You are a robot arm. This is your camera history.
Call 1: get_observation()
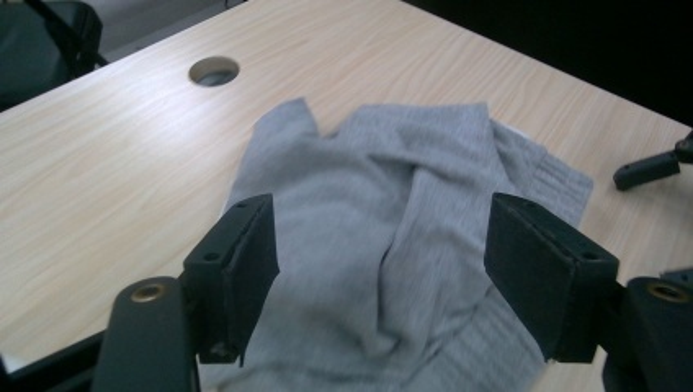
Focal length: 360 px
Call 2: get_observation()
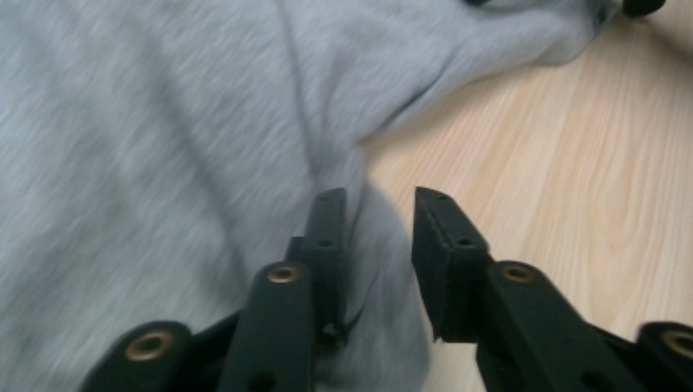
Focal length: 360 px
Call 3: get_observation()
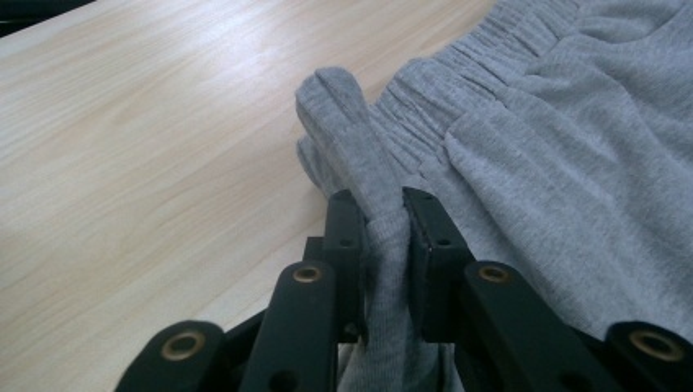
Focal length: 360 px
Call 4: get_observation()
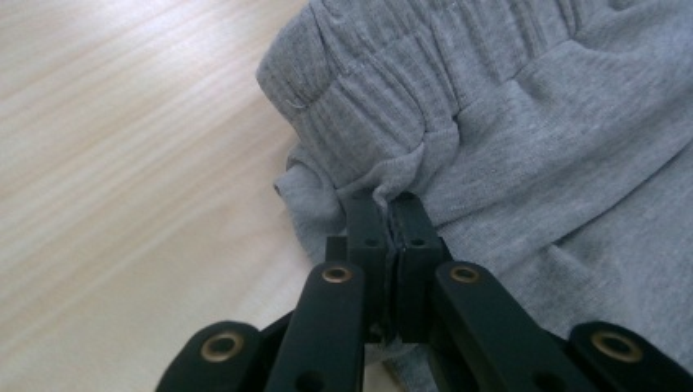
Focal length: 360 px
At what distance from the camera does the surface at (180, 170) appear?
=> ~13.4 cm
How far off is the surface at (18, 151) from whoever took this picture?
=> ~13.8 cm
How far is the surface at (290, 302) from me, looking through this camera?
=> ~11.1 cm
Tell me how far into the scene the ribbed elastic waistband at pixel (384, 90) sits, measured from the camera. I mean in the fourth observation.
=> ~9.7 cm
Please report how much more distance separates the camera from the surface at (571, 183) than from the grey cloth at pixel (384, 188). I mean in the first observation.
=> ~7.5 cm
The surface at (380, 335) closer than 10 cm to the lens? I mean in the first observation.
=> nope
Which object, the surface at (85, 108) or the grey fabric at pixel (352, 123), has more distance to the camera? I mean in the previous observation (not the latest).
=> the surface at (85, 108)
